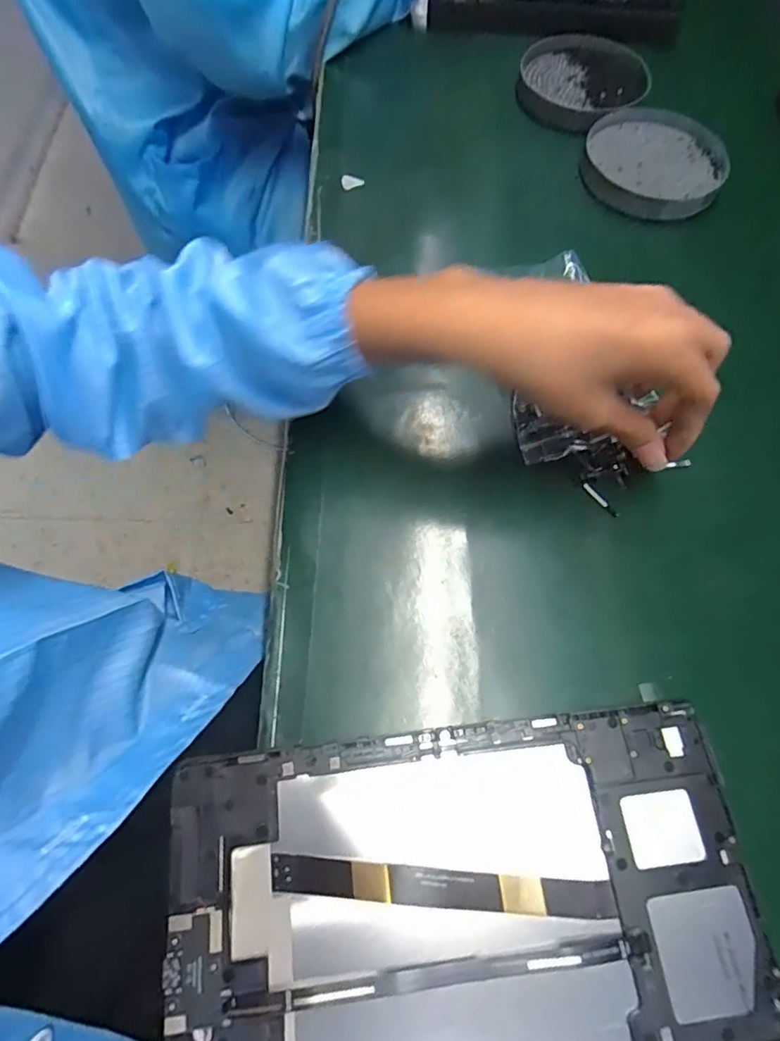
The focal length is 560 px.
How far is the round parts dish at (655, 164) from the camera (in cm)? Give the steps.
Opposite edges: (580, 164), (730, 164)
Real span ≈ 12.5 cm
Span in pixels = 730 - 580 = 150 px
Distance = focal length × real span / span in pixels = 560 × 12.5 / 150 = 46.7 cm
